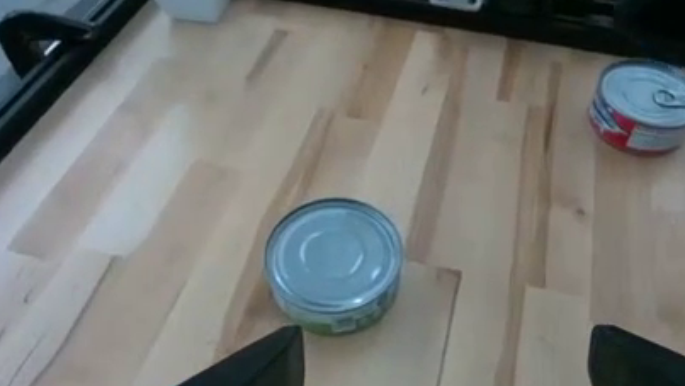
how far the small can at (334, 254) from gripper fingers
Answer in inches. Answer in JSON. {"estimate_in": 9.4}
